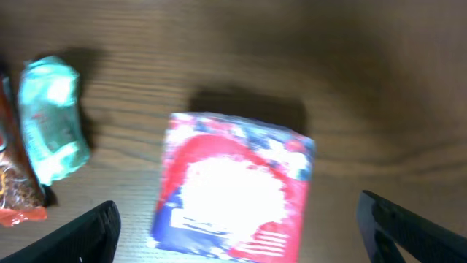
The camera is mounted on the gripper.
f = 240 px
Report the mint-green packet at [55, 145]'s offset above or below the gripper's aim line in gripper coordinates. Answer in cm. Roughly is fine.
down: 3
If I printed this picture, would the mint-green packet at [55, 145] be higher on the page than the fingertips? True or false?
True
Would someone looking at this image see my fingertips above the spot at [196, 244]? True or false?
True
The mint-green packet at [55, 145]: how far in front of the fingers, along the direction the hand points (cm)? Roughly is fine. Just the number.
11
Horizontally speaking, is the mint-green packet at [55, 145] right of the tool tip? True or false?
False
